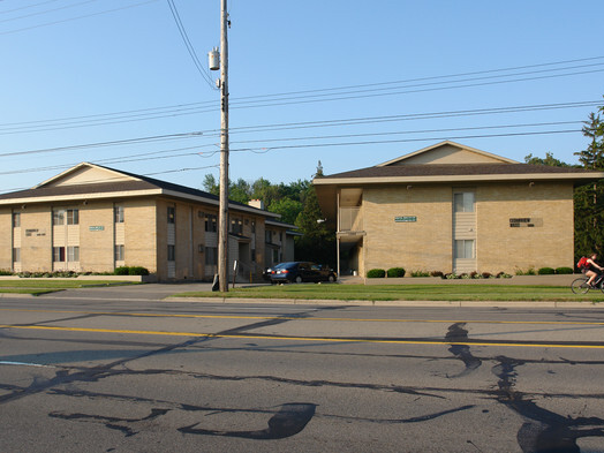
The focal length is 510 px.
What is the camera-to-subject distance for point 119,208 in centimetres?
3661

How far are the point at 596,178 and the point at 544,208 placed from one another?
3188 millimetres

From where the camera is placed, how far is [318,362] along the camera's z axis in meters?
7.44

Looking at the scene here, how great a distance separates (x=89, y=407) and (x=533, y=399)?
477 cm

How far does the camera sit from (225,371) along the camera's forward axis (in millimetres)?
6906

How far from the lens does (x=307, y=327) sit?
1090 centimetres

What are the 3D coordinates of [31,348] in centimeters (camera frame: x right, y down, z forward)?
(-463, 209, 868)

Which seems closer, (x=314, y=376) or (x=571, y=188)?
(x=314, y=376)

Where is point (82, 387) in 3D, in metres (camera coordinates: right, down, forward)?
(-2.67, 1.96, 6.17)

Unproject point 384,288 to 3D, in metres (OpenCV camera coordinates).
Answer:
(3.89, 2.94, 24.29)

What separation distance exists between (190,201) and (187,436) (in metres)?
35.5

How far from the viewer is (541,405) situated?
17.7 ft

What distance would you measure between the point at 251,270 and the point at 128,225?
47.4 ft

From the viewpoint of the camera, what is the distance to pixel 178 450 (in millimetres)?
4288

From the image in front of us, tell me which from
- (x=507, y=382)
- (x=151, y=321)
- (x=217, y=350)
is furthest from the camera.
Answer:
(x=151, y=321)

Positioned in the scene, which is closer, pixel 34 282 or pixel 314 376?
pixel 314 376

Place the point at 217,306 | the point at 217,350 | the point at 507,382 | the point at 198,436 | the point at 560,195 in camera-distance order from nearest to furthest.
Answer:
the point at 198,436, the point at 507,382, the point at 217,350, the point at 217,306, the point at 560,195

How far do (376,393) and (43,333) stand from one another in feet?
25.0

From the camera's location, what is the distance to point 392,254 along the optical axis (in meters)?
31.7

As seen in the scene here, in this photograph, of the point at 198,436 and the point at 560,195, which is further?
the point at 560,195

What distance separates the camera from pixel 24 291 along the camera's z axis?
23676 mm

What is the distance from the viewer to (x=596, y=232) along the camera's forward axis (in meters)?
47.0

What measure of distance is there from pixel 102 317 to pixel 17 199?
31.2 metres
